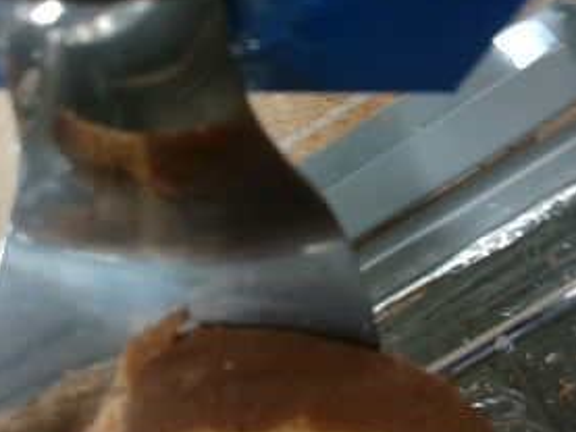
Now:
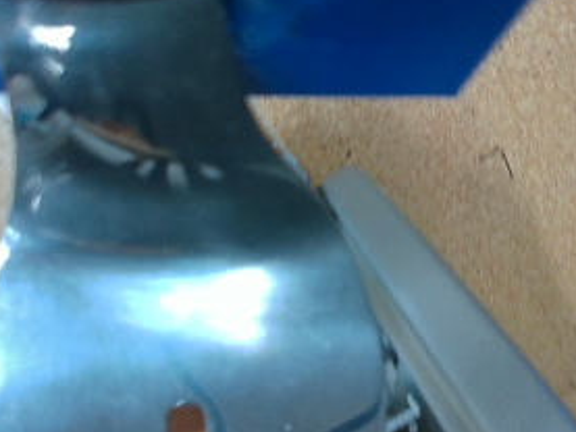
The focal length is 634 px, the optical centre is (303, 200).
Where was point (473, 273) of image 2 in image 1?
out of view
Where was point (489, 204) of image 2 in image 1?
out of view
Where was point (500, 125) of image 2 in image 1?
out of view
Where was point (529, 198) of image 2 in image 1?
out of view
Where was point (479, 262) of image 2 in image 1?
out of view
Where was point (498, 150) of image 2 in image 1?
out of view
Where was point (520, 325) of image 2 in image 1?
out of view
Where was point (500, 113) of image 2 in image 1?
out of view
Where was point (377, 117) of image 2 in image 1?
out of view
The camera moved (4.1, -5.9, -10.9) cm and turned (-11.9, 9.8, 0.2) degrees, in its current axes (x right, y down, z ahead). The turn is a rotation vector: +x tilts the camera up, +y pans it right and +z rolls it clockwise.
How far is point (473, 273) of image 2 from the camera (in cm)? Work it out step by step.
Match in image 1: out of view, so can't triangulate
Depth ≈ 36.7 cm
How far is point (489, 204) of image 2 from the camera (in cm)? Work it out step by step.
Match in image 1: out of view, so can't triangulate
Depth ≈ 35.1 cm
